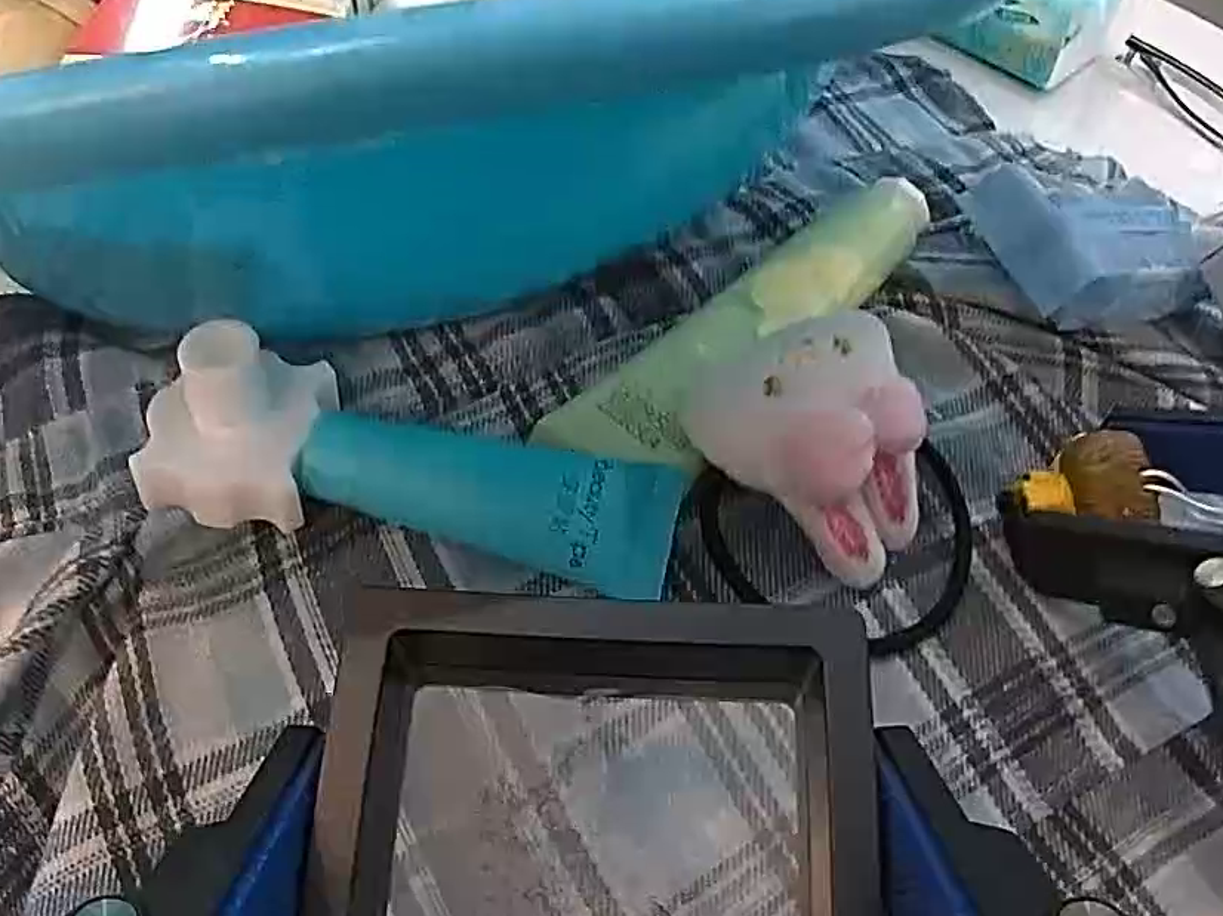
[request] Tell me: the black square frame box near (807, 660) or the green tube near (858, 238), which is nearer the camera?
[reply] black square frame box
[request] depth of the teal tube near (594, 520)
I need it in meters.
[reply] 0.165
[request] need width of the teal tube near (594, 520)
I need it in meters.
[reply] 0.021
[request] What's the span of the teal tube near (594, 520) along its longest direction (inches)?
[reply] 2.8
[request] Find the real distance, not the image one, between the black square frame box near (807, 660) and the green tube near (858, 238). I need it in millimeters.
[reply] 123
